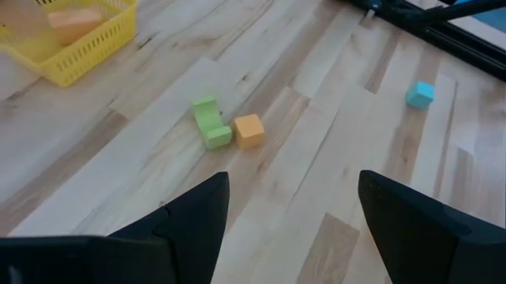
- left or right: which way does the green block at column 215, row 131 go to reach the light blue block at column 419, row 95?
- right
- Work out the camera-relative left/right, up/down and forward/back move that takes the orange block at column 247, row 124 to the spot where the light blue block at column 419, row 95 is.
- 10.5 inches to the right, 2.0 inches up, 3.9 inches forward
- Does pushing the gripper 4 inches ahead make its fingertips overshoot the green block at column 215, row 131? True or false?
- false
